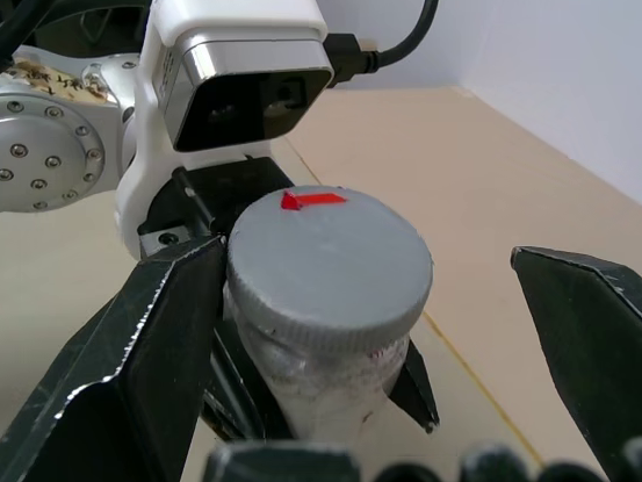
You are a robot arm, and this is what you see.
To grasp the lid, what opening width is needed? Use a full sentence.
The real width of the lid is roughly 0.044 m.
